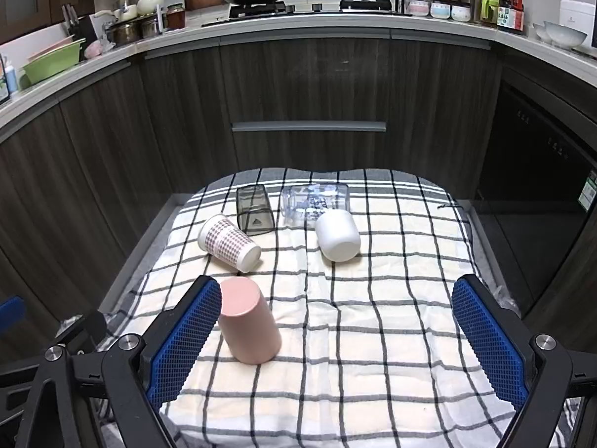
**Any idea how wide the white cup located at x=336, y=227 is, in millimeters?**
Around 65 mm.

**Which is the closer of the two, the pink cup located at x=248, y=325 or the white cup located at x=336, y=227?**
The pink cup.

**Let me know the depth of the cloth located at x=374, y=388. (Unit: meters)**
Around 0.313 m.

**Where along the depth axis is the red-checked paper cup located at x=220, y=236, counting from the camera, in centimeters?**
Around 45.6 cm.

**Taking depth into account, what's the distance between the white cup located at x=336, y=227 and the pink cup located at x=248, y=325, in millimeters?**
Around 219 mm.

